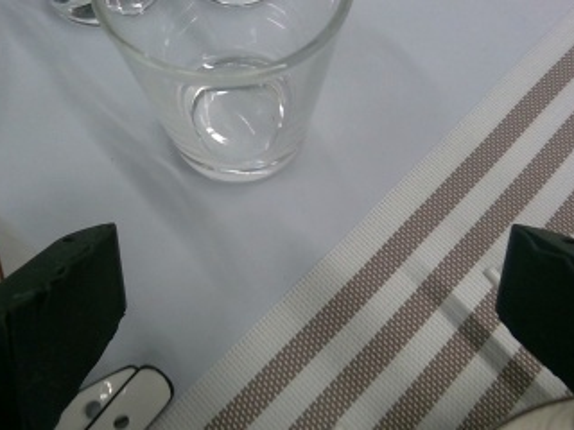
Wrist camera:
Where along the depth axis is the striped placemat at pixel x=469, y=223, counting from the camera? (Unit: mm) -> 177 mm
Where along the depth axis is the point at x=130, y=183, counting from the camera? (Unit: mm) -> 175 mm
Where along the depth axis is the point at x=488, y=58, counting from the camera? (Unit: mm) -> 205 mm
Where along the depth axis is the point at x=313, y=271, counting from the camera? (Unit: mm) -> 167 mm
